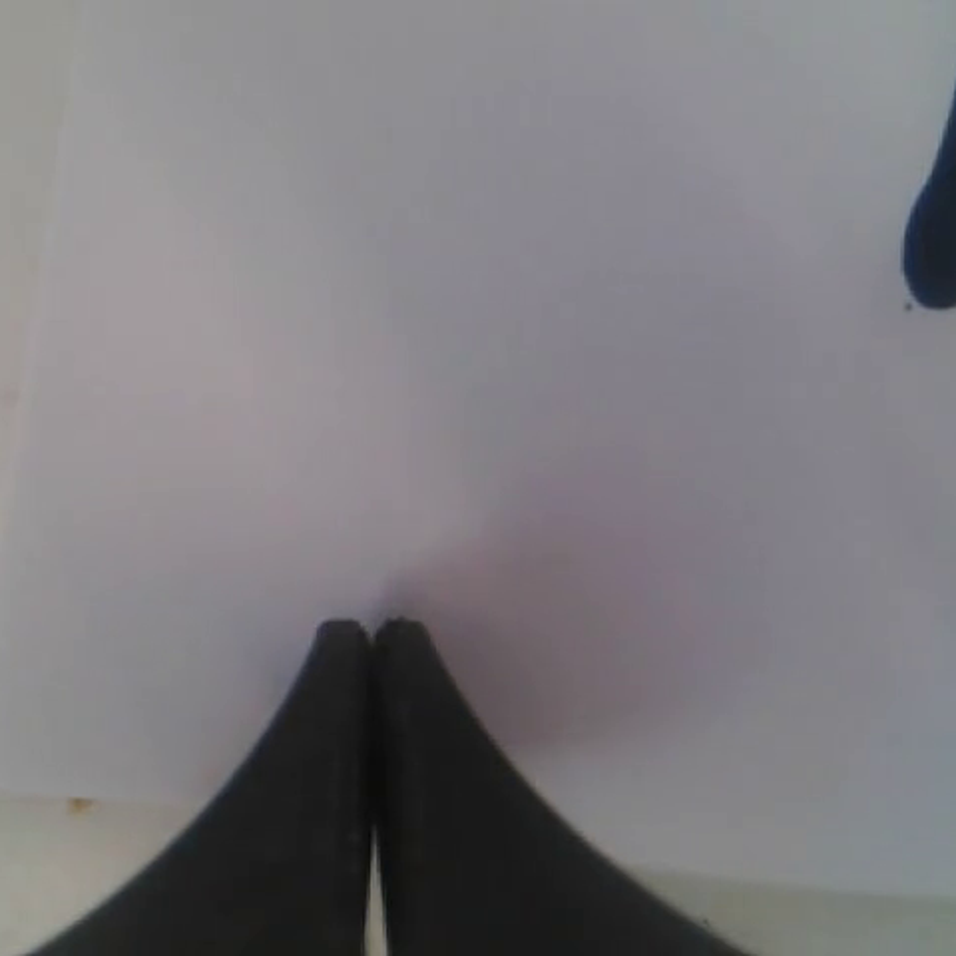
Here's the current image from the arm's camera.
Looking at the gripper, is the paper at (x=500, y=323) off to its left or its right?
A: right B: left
A
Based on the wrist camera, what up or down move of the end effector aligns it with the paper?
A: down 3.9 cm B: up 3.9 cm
B
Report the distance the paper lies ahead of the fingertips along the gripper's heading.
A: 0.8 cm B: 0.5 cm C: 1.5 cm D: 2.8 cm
D
